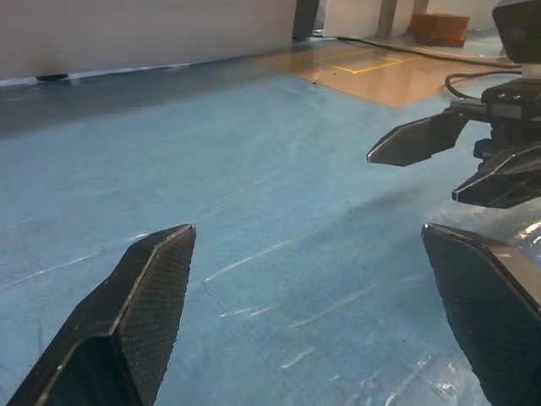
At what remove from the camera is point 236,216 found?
9.58 inches

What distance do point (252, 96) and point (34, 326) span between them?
1.293 ft

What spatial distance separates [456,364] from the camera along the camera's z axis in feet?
0.506

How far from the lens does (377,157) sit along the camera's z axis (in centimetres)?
22.3

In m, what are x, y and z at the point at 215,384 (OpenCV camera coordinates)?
(-0.025, 0.077, 0.143)

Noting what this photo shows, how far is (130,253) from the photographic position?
77mm

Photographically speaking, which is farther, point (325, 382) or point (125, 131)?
point (125, 131)

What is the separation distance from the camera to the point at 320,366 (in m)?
0.152

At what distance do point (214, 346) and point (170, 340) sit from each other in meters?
0.082

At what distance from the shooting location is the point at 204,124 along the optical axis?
0.388 metres

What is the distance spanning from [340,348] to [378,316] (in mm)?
30

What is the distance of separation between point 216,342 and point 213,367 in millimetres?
13

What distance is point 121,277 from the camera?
69 mm

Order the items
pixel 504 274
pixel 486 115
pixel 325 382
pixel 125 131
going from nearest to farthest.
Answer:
pixel 504 274
pixel 325 382
pixel 486 115
pixel 125 131

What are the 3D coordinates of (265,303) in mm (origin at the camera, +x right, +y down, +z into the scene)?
(-4, 53, 180)

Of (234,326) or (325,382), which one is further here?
(234,326)

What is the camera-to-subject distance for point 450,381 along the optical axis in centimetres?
14.8

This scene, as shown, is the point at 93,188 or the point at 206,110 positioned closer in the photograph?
the point at 93,188

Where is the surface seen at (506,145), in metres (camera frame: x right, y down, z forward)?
(0.143, -0.037, 0.202)

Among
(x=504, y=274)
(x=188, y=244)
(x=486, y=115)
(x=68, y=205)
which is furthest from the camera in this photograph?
(x=68, y=205)

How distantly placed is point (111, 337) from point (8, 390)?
0.422ft

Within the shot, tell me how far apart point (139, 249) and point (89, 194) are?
21.9 cm

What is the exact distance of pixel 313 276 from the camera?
0.197 meters
